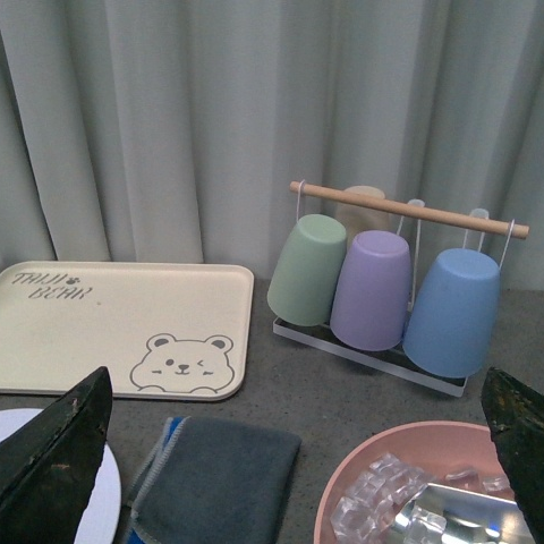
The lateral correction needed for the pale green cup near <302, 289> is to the right.
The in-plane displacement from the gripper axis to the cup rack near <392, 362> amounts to 148 mm right and 262 mm down.
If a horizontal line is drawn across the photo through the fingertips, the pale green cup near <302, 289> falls above it.
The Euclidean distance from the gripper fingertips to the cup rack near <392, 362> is 432 mm.
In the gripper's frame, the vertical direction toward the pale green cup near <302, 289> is down.
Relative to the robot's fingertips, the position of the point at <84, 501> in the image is lower.
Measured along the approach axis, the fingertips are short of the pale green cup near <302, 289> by 336 mm.
